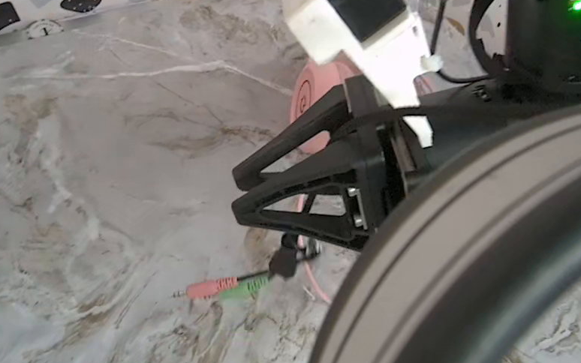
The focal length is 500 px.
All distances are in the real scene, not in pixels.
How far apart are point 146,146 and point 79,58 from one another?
13.6cm

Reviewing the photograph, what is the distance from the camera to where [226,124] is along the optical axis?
1.923ft

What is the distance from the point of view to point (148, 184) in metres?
0.52

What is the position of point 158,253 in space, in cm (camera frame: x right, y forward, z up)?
(-12.2, 49.1, -6.1)

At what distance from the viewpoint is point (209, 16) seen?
2.199 ft

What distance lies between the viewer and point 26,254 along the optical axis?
46.0cm

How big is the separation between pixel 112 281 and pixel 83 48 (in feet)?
0.89

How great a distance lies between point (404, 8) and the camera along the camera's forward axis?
0.21m

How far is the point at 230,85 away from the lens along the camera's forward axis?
2.028ft

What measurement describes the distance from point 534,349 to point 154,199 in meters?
0.42

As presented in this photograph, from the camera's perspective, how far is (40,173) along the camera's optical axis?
500 mm

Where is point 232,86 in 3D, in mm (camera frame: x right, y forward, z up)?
(-70, 617, 110)

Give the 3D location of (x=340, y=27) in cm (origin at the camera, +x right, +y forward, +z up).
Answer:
(2.1, 20.9, 6.1)

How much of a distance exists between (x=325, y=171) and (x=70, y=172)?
1.139 feet

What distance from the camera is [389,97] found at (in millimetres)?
236

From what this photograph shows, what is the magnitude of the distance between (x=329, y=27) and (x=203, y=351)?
1.083 ft

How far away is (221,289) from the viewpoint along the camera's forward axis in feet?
1.59
